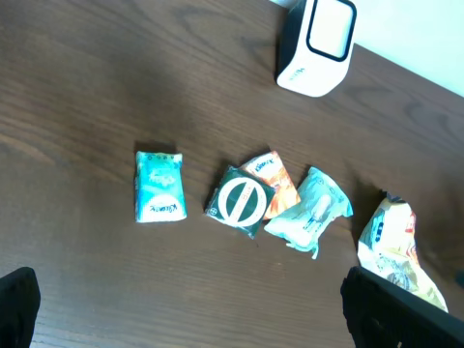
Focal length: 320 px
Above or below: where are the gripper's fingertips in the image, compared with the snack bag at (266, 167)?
In the image, the gripper's fingertips are below the snack bag at (266, 167).
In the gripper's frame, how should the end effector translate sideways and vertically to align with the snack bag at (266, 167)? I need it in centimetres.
It's 9.6 centimetres to the right and 9.1 centimetres down.
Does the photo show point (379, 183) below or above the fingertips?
Point (379, 183) appears above the fingertips in the photo.
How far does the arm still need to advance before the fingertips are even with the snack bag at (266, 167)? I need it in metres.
It's 0.283 metres.
